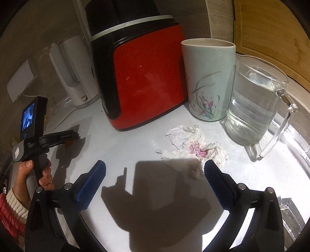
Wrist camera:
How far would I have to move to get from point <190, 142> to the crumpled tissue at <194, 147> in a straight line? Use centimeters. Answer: The distance is about 0.9 cm.
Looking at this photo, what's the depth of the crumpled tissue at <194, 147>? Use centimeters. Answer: Somewhere near 16.6 cm.
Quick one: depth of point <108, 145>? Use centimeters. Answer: It's 22.8 cm away.
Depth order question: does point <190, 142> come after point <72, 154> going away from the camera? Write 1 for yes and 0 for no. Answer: 0
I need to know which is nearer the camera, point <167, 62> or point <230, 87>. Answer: Point <230, 87> is nearer the lens.
